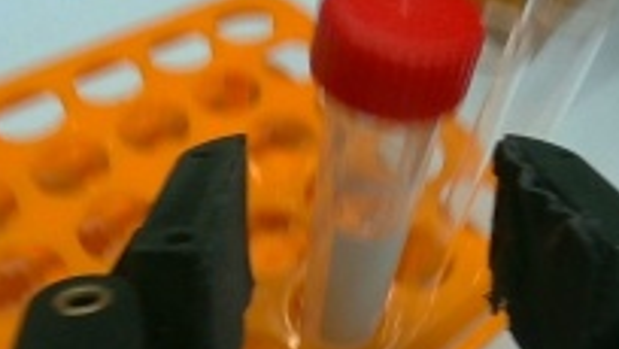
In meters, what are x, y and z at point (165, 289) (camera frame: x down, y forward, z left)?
(0.013, 0.074, 0.016)

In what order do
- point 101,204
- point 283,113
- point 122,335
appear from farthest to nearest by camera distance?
1. point 283,113
2. point 101,204
3. point 122,335

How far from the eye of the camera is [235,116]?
17.0 cm

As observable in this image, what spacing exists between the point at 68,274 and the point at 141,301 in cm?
7.0

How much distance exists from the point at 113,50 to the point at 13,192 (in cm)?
5.4

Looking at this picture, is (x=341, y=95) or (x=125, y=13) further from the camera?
(x=125, y=13)

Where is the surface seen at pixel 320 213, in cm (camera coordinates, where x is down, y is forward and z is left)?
(0.6, 10.3, -0.2)

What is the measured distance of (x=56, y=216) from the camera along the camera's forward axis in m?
0.14

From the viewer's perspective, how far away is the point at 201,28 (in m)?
0.19

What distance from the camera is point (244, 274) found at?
95mm

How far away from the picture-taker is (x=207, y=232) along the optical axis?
77mm

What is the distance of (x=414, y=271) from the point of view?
14.1 cm

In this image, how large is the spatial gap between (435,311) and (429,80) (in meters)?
0.07

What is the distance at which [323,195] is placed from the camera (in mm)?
99

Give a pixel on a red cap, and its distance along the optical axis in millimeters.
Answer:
(399,44), 72 millimeters

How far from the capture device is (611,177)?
0.23m

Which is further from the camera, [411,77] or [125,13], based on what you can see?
[125,13]

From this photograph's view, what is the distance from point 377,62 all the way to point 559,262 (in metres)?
0.03
